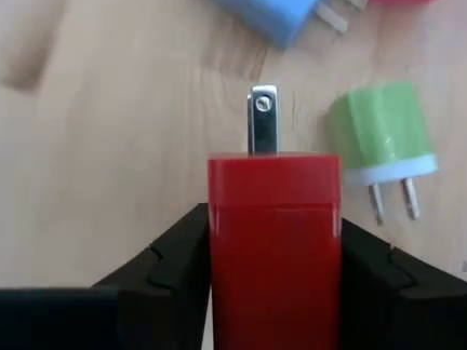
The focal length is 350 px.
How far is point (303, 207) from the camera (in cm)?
7.1
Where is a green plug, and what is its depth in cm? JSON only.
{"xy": [383, 136], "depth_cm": 12.5}
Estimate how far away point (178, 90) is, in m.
0.155
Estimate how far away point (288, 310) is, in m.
0.072
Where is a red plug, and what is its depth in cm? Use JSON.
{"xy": [275, 226], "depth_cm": 7.1}
